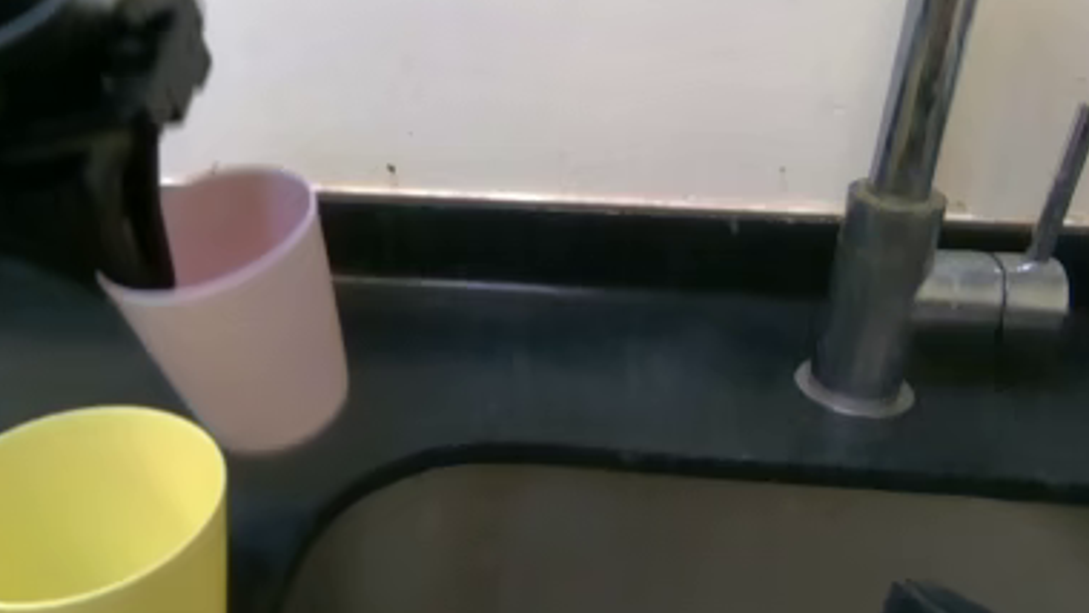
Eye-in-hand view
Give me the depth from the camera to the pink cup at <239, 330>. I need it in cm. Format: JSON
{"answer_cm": 29}
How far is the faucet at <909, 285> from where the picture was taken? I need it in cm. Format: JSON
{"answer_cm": 38}
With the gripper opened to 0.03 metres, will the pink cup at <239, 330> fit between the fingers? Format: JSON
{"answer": false}
